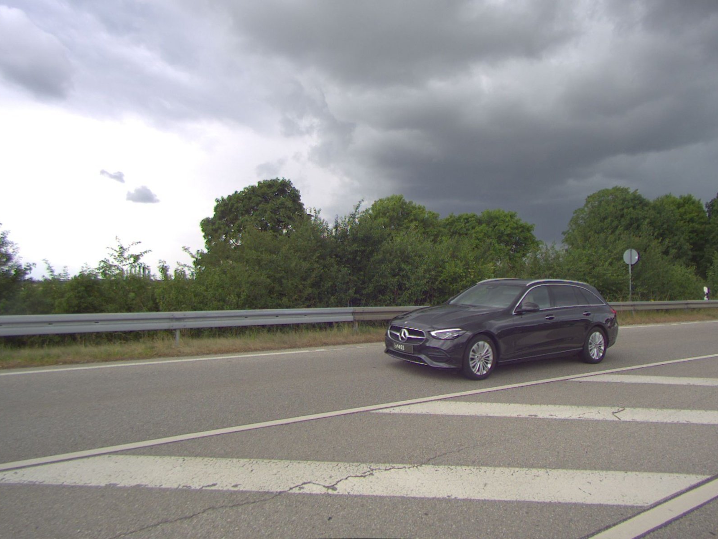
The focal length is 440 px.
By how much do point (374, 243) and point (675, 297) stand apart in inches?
541

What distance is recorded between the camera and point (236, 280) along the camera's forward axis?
439 inches

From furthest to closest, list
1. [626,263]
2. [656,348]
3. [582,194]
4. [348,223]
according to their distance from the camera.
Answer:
[582,194]
[626,263]
[348,223]
[656,348]

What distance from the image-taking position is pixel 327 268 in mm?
12219

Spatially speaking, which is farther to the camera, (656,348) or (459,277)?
(459,277)

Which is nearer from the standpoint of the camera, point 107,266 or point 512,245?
point 107,266

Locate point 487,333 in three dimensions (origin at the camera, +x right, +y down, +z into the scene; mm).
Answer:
(2057, 983, 7062)

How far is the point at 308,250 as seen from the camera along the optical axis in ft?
39.2

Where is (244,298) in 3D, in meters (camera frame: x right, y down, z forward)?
(-2.92, 0.72, 11.33)

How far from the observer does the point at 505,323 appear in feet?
22.4

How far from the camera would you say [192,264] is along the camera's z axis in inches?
492

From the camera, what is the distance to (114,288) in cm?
1017

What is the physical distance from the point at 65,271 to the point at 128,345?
271 cm

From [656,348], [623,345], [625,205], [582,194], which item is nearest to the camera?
[623,345]

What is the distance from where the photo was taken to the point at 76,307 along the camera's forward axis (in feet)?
30.9

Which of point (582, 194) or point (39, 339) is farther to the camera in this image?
point (582, 194)

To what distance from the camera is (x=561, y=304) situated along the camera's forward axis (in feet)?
24.3

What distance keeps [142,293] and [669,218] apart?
4725 cm

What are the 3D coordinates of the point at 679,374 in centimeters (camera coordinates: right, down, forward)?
(500, 157, 683)

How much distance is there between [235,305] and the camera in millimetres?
10757

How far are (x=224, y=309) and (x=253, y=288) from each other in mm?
2251

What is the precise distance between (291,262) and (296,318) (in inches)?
92.2

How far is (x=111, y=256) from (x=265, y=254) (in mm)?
3669
